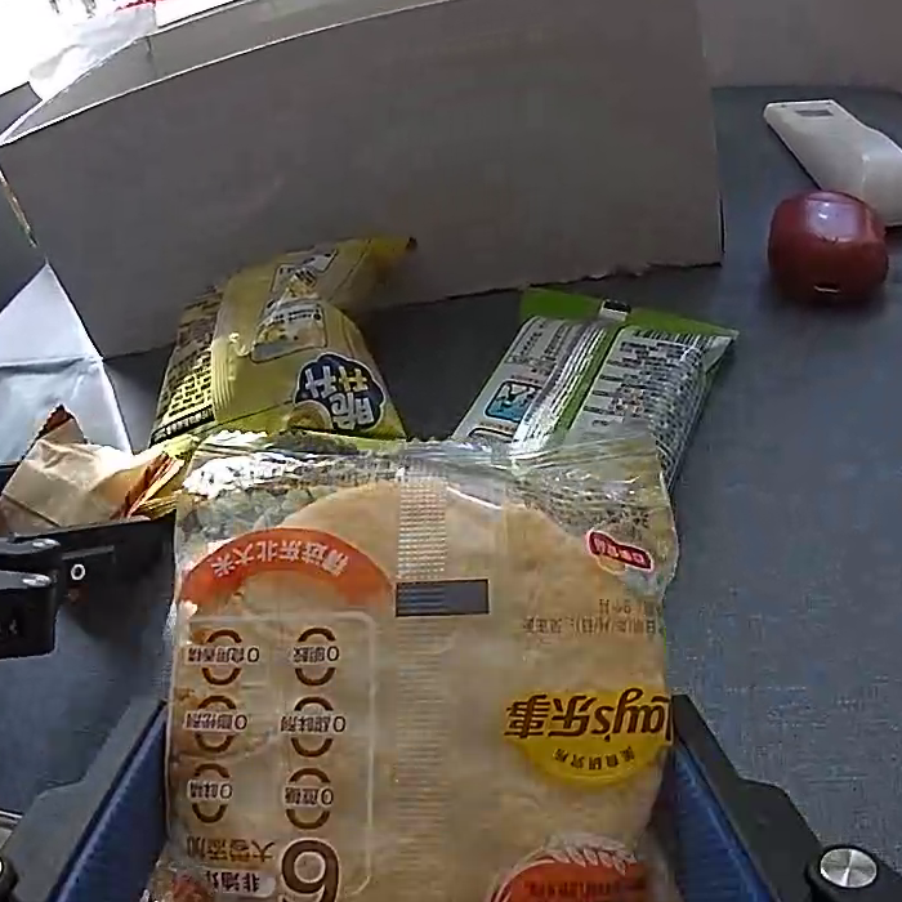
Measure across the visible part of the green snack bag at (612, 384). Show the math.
Actual size ≈ 6.3 cm
Edges: (501, 362), (701, 403)
Size in the image = √((701 − 501)² + (403 − 362)²) = 204 px
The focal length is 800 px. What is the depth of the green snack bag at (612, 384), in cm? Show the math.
Distance = focal length × actual size / size in the image = 800 × 6.3 / 204 = 24.7 cm
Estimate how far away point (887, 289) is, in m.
0.247
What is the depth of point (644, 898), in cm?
9.2
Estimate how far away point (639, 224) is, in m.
0.275
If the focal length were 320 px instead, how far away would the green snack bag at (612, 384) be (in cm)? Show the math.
Distance = focal length × actual size / size in the image = 320 × 6.3 / 204 = 9.9 cm
